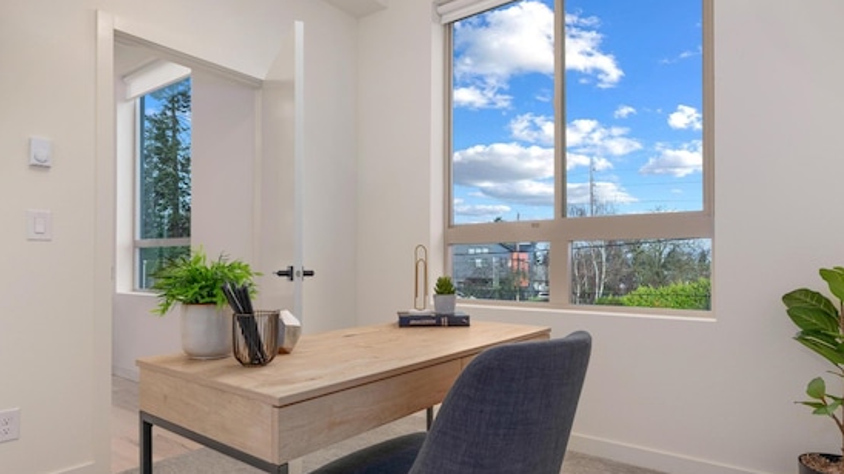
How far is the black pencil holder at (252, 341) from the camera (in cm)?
108.5
